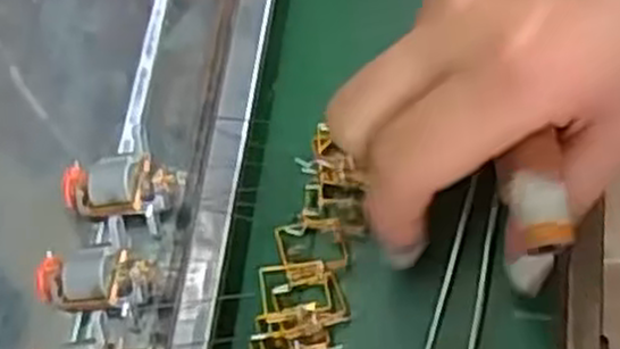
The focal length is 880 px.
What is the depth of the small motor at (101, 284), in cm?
27.0
